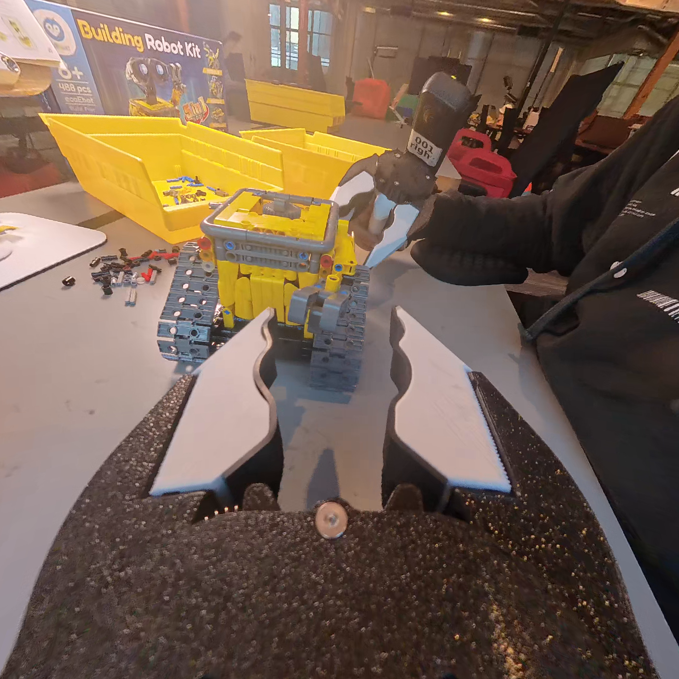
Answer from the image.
Input: closest to cam between the spot at pixel (557, 400) and the spot at pixel (386, 495)?
Output: the spot at pixel (386, 495)
Input: How far is the spot at pixel (274, 257) to the spot at pixel (557, 400)? Say it as you would aloud.
Output: two hundred seventy-seven millimetres
Input: Distance of the spot at pixel (324, 340) relative to the spot at pixel (139, 102)? Say it as you would aloud.
Output: six hundred thirty-four millimetres
Input: please estimate depth for the spot at pixel (274, 257)
Say it as you would aloud.
Output: one hundred eighty-nine millimetres
Input: Quick one: depth of the spot at pixel (49, 157)? Say it as you would aloud.
Output: one thousand seven hundred thirty-one millimetres
Input: Say whether the spot at pixel (652, 399) sits closer to the lens than the spot at pixel (139, 102) does.
Output: yes
